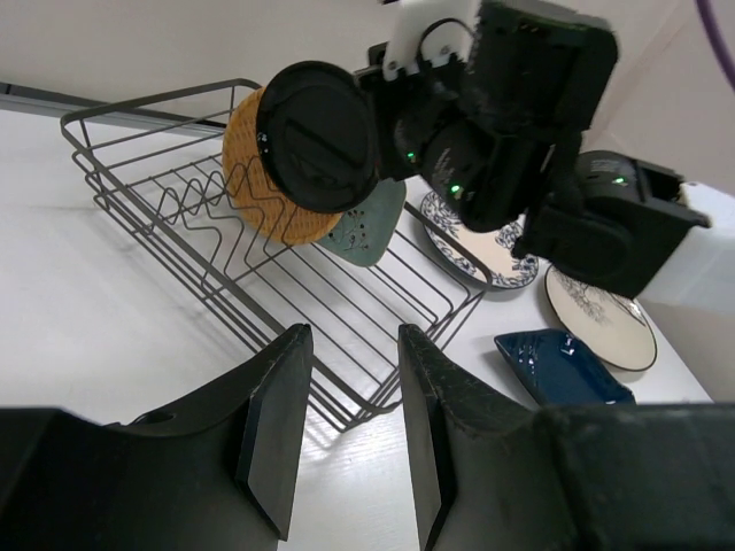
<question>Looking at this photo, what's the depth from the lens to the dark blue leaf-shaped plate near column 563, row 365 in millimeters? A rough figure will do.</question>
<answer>605 millimetres</answer>
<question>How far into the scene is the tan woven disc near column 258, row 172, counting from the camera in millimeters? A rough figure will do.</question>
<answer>517 millimetres</answer>
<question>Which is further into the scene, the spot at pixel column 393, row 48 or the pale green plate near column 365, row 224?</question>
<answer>The pale green plate near column 365, row 224</answer>
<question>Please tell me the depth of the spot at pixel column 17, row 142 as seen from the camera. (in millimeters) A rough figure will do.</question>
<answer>498 millimetres</answer>
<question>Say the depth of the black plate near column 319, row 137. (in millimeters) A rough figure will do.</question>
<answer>444 millimetres</answer>
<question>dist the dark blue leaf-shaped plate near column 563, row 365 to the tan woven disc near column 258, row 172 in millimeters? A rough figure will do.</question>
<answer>465 millimetres</answer>
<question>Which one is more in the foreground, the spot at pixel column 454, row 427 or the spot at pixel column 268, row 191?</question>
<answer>The spot at pixel column 454, row 427</answer>
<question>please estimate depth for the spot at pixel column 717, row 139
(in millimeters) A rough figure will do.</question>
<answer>743 millimetres</answer>
